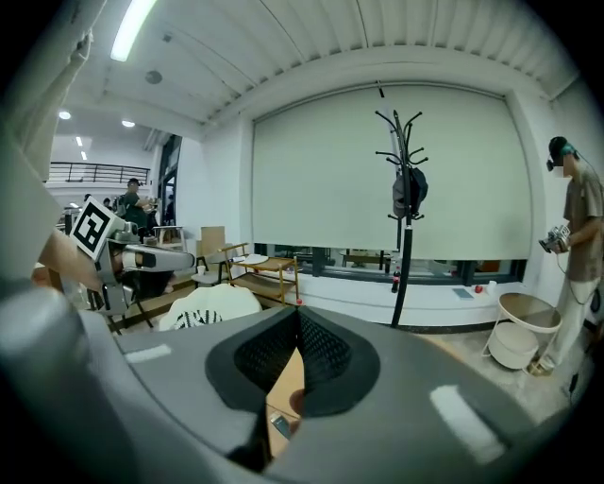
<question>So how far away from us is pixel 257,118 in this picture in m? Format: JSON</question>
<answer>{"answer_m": 1.66}</answer>
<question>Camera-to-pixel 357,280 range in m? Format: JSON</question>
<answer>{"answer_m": 1.42}</answer>
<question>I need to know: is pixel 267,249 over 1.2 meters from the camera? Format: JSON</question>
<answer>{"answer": true}</answer>
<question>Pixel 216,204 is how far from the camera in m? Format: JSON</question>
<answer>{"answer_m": 1.87}</answer>
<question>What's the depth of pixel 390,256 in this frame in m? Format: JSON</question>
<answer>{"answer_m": 1.49}</answer>
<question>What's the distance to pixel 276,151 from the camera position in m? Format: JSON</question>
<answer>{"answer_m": 1.58}</answer>
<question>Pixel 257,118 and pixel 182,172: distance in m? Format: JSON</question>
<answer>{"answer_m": 1.97}</answer>
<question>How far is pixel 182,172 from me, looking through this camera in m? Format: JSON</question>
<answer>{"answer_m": 2.33}</answer>
